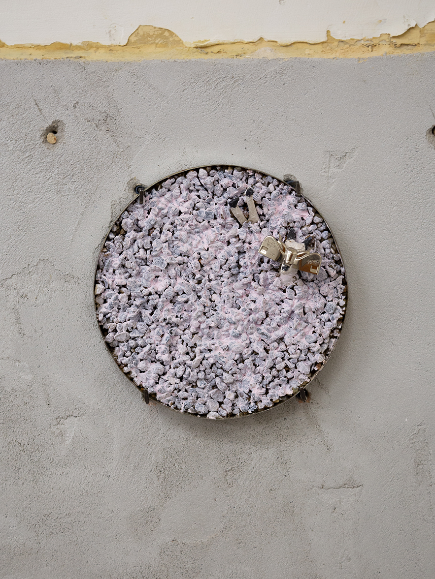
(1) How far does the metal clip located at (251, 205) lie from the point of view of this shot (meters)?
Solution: 0.566
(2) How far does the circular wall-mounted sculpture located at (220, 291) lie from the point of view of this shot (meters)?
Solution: 0.572
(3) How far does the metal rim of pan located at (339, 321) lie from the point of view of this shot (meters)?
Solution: 0.570
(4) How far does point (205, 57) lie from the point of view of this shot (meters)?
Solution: 0.600
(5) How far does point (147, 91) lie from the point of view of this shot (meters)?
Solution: 0.600
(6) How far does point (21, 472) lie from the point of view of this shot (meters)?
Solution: 0.618
